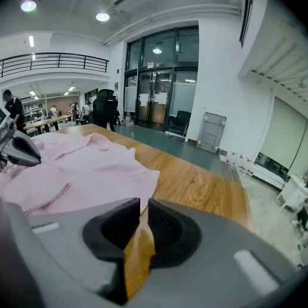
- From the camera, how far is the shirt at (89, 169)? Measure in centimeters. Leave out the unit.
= 18.8
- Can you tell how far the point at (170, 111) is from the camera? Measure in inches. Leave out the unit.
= 133.9
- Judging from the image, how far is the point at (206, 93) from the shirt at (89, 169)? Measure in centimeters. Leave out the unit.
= 332.2
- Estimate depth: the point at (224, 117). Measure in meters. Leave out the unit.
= 2.209
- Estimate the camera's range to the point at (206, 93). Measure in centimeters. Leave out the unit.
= 227.8
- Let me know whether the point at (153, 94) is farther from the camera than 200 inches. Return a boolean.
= false
